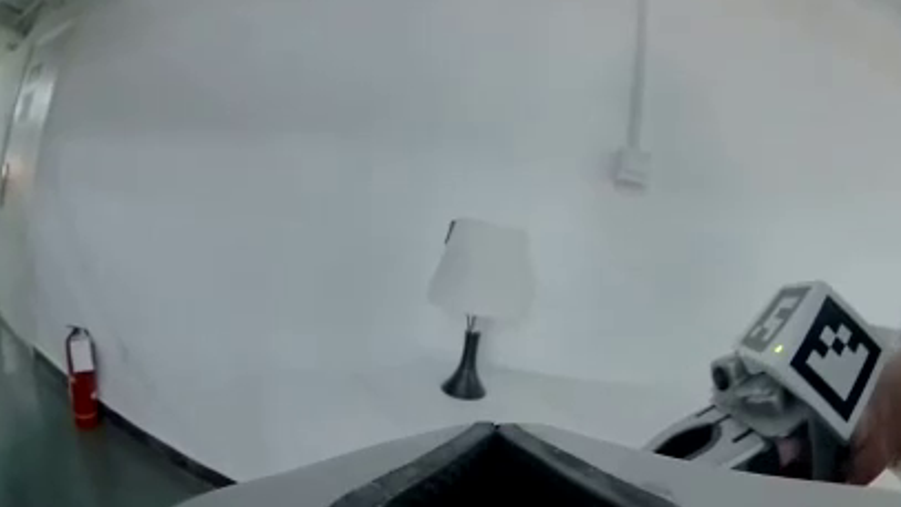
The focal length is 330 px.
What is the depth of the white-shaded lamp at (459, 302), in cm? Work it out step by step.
Actual size ≈ 15.2 cm
Endpoints: (431, 293), (508, 320)
Size in pixels = √((508 − 431)² + (320 − 293)²) = 82 px
Distance from the camera = focal length × actual size ÷ size in pixels = 330 × 15.2 ÷ 82 = 61.2 cm
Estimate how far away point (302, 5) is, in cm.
87.5
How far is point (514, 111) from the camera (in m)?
0.85
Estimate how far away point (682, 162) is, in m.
0.83
